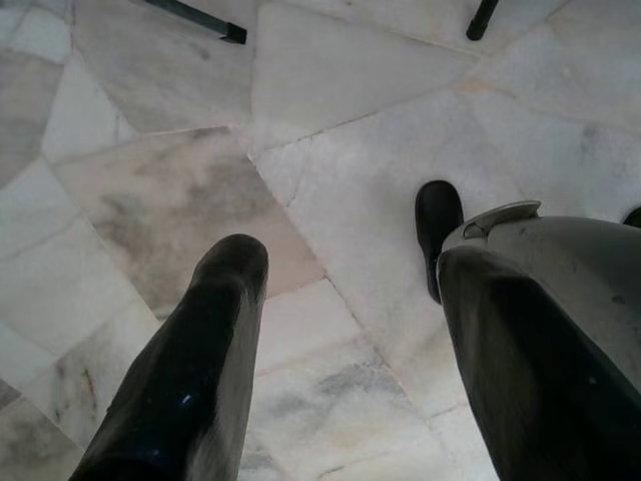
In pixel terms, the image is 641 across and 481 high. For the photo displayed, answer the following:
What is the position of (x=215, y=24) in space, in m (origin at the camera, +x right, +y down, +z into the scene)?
(-0.157, -0.307, 0.581)

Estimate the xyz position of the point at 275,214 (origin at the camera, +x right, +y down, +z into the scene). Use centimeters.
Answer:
(-8.0, -4.0, 66.0)

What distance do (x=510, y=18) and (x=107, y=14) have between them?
614mm

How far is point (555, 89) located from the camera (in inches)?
23.09

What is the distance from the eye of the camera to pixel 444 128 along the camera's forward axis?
61.1 cm

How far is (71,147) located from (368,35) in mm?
524

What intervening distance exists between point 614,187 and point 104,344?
883mm

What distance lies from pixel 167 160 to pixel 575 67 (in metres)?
0.631

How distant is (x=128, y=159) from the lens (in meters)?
0.680

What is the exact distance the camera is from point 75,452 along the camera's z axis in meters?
0.804

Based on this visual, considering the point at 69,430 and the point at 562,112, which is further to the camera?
the point at 69,430

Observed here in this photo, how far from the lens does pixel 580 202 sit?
1.988 ft

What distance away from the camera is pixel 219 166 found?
0.660 meters

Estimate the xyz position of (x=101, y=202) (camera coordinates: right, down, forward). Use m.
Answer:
(-0.386, -0.064, 0.700)

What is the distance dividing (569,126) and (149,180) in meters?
0.656

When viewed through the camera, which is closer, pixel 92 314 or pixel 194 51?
pixel 194 51

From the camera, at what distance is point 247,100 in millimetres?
638

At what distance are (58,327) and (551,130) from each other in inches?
35.53

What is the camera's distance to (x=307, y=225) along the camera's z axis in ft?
2.150

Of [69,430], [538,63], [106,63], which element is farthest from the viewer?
[69,430]

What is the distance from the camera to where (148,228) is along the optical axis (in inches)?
27.37

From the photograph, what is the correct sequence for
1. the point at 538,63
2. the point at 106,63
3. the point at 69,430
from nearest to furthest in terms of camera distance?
the point at 538,63 < the point at 106,63 < the point at 69,430

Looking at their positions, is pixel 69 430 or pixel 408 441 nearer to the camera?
pixel 408 441
